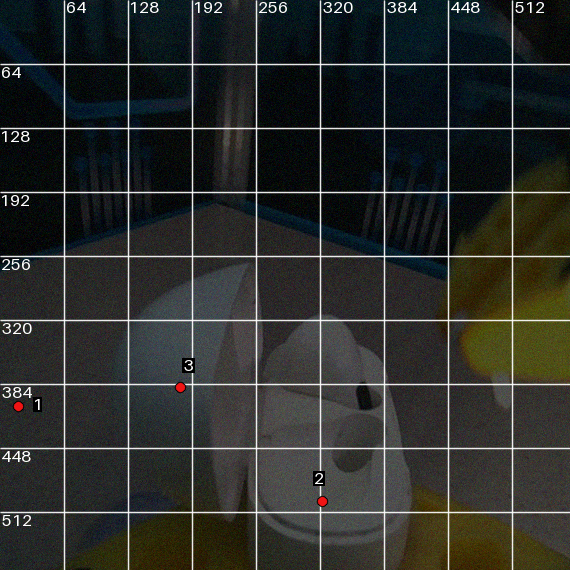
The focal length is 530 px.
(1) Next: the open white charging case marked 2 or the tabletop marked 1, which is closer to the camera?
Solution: the open white charging case
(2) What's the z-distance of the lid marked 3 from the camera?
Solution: ~0.056 m
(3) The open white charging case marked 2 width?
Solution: ~0.043 m
